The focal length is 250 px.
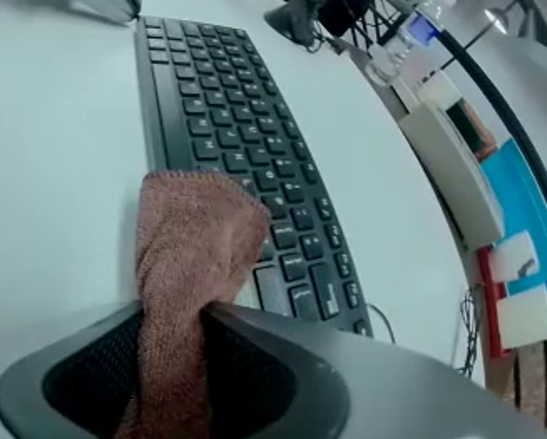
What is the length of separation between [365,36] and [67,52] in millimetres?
2184

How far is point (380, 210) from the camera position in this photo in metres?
0.28

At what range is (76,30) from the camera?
0.14 metres

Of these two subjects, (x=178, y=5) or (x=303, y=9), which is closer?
(x=178, y=5)

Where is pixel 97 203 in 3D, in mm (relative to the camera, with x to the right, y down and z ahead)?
(-94, -6, 115)

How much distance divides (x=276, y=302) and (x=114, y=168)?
0.12 metres

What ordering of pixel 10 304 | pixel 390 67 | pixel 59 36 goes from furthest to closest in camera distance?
1. pixel 390 67
2. pixel 59 36
3. pixel 10 304

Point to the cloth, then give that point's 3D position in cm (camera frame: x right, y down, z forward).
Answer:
(194, 243), at (-3.1, 1.1, 10.1)

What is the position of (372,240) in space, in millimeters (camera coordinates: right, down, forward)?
(91, 20, 247)

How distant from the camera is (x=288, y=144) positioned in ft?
0.64

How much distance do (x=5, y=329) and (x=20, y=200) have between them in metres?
0.07

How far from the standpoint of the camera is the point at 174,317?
0.09 meters

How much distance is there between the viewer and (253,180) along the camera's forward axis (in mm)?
164

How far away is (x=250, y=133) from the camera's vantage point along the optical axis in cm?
17.6

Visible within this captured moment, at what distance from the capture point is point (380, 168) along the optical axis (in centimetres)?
31.5

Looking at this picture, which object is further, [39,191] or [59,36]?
[59,36]

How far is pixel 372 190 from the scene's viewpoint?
0.28 meters

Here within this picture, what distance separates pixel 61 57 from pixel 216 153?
0.503 ft
